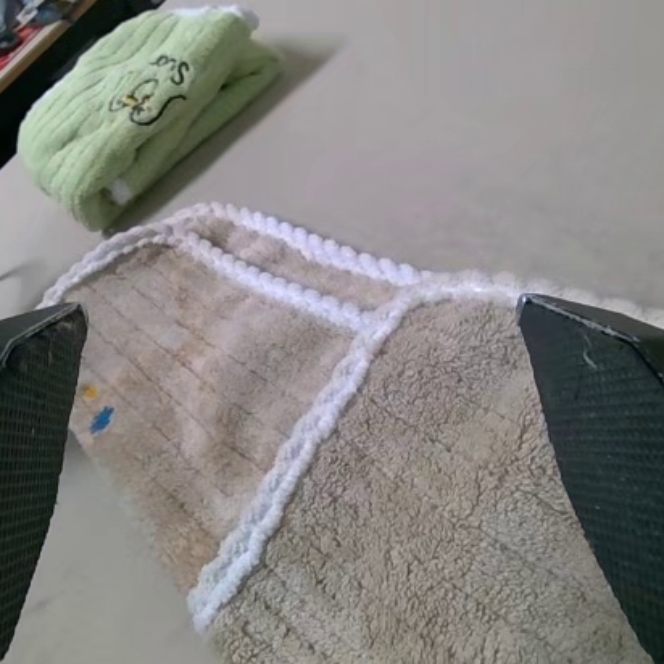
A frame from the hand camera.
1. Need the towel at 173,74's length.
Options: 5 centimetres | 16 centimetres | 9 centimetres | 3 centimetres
16 centimetres
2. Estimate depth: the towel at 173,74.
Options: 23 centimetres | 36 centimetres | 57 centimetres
36 centimetres
